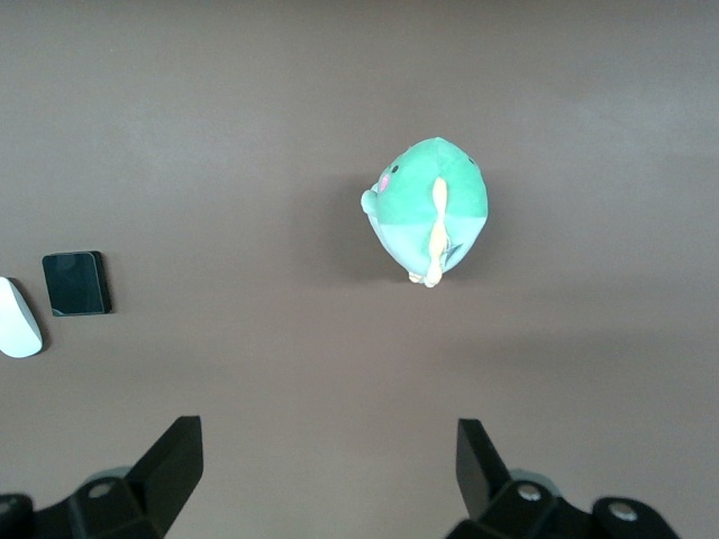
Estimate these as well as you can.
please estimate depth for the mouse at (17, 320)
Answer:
58.5 cm
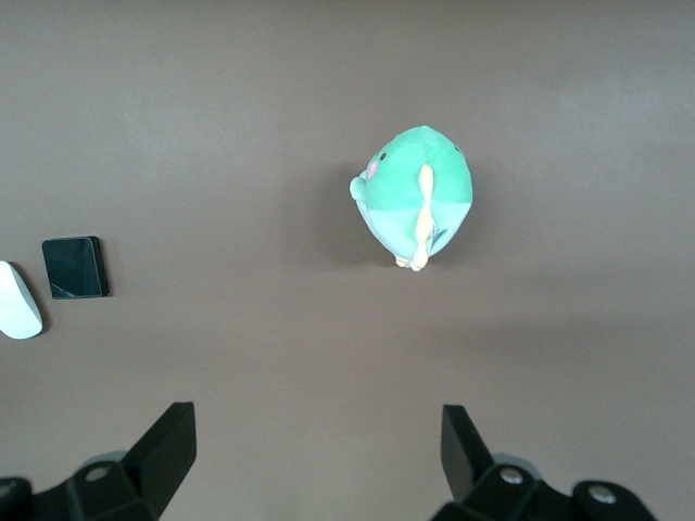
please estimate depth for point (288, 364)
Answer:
59.9 cm
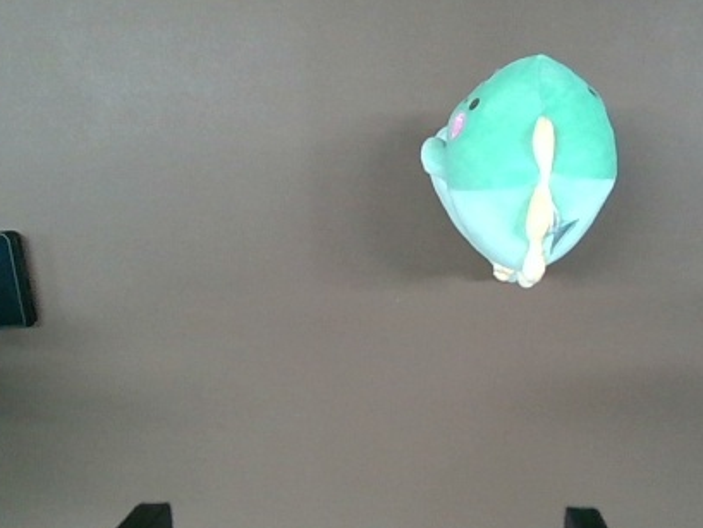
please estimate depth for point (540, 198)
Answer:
36.4 cm
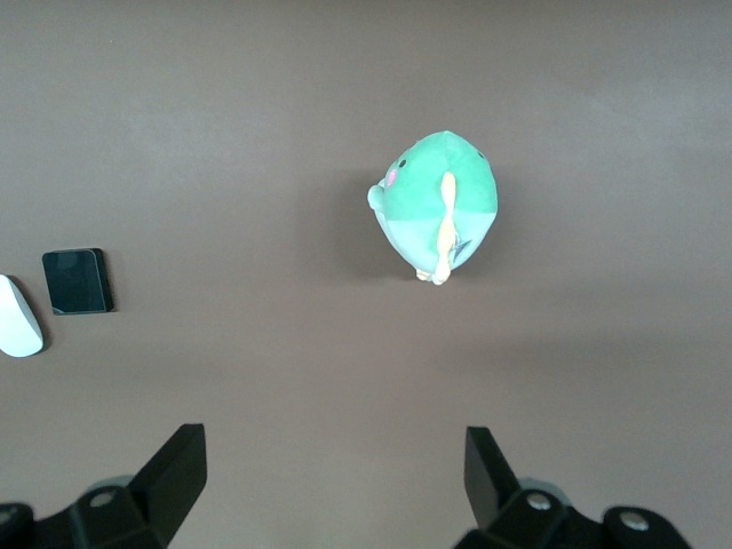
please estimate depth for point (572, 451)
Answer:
59.9 cm
